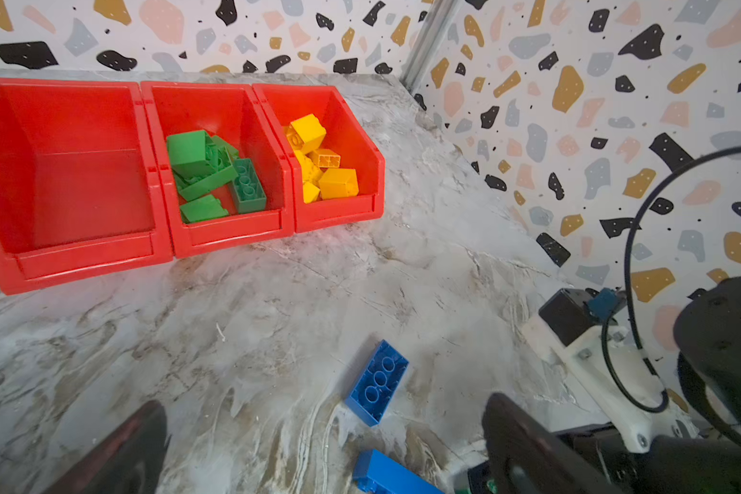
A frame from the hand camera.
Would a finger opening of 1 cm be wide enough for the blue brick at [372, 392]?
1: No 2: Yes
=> 1: No
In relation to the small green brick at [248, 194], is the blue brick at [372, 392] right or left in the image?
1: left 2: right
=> 2: right
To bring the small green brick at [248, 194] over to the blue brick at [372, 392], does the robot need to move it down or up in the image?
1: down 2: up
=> 1: down
